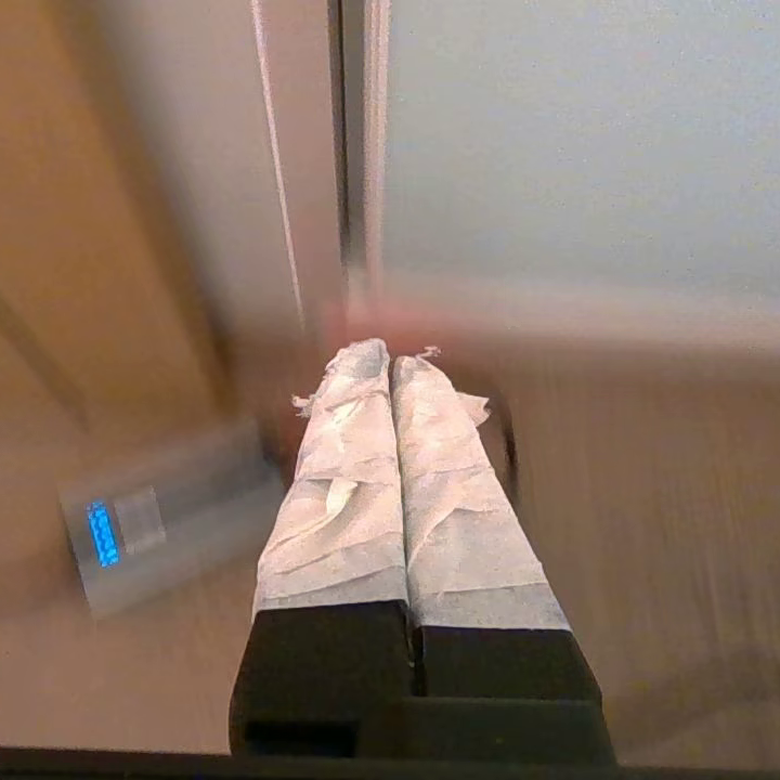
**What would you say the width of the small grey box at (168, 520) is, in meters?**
0.209m

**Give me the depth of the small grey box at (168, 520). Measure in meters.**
0.681m

